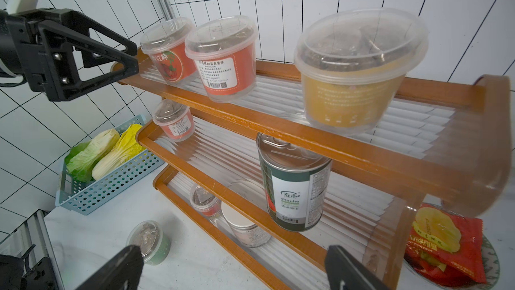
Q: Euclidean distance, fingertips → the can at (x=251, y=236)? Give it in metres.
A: 0.267 meters
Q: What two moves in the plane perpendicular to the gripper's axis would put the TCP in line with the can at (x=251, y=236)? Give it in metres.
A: right by 0.029 meters, down by 0.198 meters
